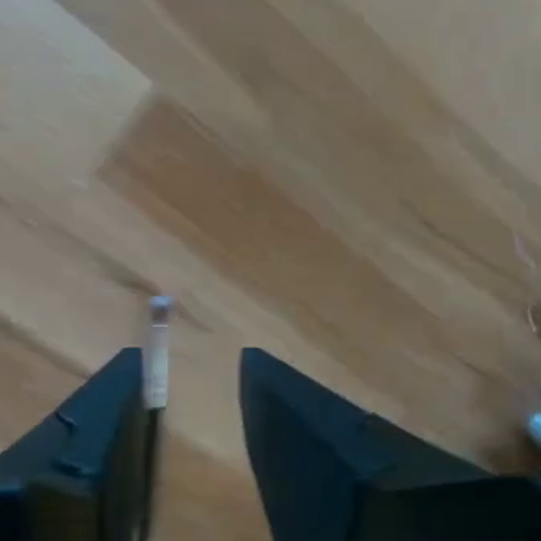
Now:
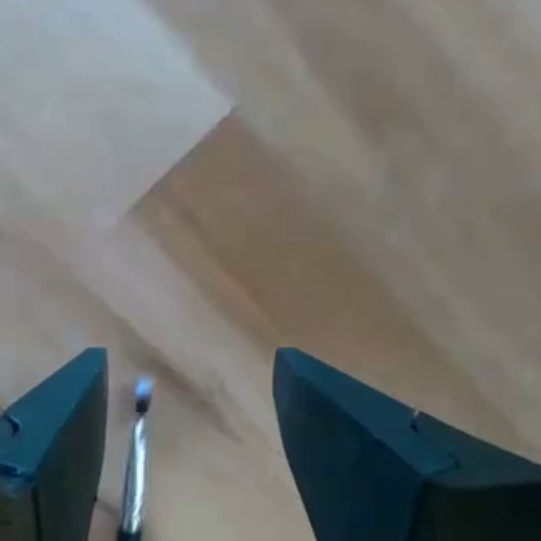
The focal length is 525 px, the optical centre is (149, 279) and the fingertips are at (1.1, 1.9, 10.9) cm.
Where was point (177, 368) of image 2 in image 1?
[153, 284]
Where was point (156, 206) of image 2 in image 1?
[114, 168]
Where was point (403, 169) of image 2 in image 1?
[281, 112]
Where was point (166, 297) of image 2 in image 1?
[135, 233]
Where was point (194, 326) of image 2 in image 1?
[158, 251]
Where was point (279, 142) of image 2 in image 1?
[191, 106]
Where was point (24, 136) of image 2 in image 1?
[10, 131]
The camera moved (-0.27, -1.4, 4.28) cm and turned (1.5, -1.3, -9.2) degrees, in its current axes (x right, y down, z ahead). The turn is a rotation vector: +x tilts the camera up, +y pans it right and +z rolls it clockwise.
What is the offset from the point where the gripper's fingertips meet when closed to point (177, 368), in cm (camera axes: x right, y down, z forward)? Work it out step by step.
In image 1: (153, 284)
Lens distortion: small
With the camera's turn undone = (153, 284) rotated by (-1.5, 1.3, 9.2) degrees = (163, 299)
Disparity in y = 299 − 368 = -69 px
Pixels from centre = 299 − 279 = 20 px
Depth = (focal length × move down − pixels from centre × move ahead) ÷ disparity = (525 × (-1.4) − 20 × 4.28) ÷ (-69) = (-735 − 85.6) ÷ (-69) = -820.6 ÷ (-69) = 11.9 cm
Right of the camera = (x − centre x) × depth ÷ focal length = (177 − 149) × 11.9 ÷ 525 = 0.6 cm
Down from the camera = (y − centre y) × depth ÷ focal length = (368 − 279) × 11.9 ÷ 525 = 2.0 cm
Offset = (right, down, depth) − fingertips = (0.6, 2.0, 11.9) − (1.1, 1.9, 10.9) = (-0.5, 0.1, 1.0) cm
Between the fingers? maybe
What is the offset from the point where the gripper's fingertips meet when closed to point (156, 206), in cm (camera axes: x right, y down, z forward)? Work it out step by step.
In image 1: (114, 168)
Lens distortion: small
With the camera's turn undone = (114, 168) rotated by (-1.5, 1.3, 9.2) degrees = (143, 179)
Disparity in y = 179 − 206 = -27 px
Pixels from centre = 179 − 279 = -100 px
Depth = (focal length × move down − pixels from centre × move ahead) ÷ disparity = (525 × (-1.4) − (-100) × 4.28) ÷ (-27) = (-735 − (-428)) ÷ (-27) = -307 ÷ (-27) = 11.4 cm
Right of the camera = (x − centre x) × depth ÷ focal length = (156 − 149) × 11.4 ÷ 525 = 0.2 cm
Down from the camera = (y − centre y) × depth ÷ focal length = (206 − 279) × 11.4 ÷ 525 = -1.6 cm
Offset = (right, down, depth) − fingertips = (0.2, -1.6, 11.4) − (1.1, 1.9, 10.9) = (-0.9, -3.5, 0.5) cm
Between the fingers? no
